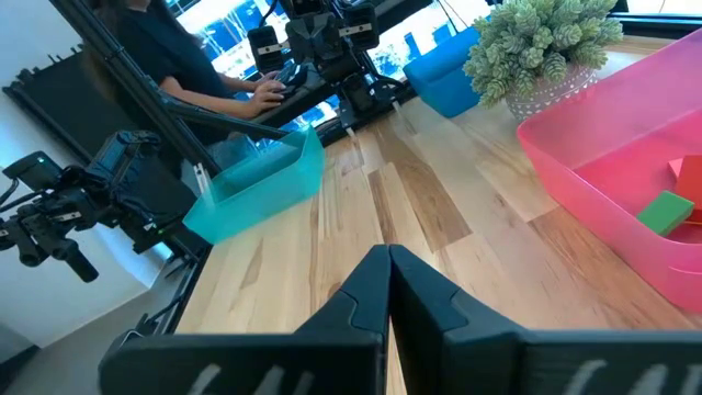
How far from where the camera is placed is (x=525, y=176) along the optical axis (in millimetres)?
365

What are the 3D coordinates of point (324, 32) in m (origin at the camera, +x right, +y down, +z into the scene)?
(-0.050, -0.244, 0.520)

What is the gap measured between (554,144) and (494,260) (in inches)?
4.85

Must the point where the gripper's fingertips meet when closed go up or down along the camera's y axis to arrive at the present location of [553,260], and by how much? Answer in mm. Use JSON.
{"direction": "down", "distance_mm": 29}

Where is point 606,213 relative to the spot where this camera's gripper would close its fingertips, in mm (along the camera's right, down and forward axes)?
(142, -10, 108)

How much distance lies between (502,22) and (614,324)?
11.80 inches

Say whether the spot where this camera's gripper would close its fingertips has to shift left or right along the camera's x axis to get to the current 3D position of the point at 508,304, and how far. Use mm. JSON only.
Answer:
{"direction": "right", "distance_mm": 101}

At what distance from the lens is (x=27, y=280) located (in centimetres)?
265.6

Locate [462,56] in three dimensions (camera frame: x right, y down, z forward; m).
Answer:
(0.201, -0.276, 0.688)

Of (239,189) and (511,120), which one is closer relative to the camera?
(511,120)

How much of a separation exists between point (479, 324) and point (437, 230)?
31.1cm

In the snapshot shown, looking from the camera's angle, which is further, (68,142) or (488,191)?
(68,142)

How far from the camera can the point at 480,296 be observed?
280 millimetres

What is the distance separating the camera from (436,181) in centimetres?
43.9

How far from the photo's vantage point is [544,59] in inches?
13.46

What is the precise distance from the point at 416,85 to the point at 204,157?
457mm

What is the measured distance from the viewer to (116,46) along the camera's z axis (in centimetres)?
63.4

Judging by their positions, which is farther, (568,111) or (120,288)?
(120,288)

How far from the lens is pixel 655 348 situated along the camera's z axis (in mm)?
36

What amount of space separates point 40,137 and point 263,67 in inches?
107.87

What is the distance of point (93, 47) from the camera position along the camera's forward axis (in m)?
0.622

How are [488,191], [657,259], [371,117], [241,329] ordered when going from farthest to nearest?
[371,117]
[241,329]
[488,191]
[657,259]

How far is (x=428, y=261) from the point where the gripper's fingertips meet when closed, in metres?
0.240

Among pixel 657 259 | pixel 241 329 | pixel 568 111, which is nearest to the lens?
pixel 657 259

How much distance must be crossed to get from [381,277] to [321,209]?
46.2cm

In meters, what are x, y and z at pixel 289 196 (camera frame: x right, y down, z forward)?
(-0.115, -0.003, 0.593)

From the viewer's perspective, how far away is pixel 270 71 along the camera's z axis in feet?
1.786
